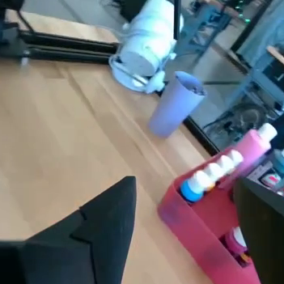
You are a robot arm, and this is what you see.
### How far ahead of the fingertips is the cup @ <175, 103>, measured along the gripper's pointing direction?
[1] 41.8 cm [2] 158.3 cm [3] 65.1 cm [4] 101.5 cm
1

